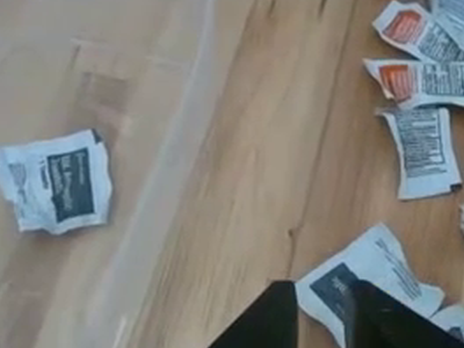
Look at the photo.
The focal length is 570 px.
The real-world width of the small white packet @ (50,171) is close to 48 mm.
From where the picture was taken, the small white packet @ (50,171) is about 269 mm away.
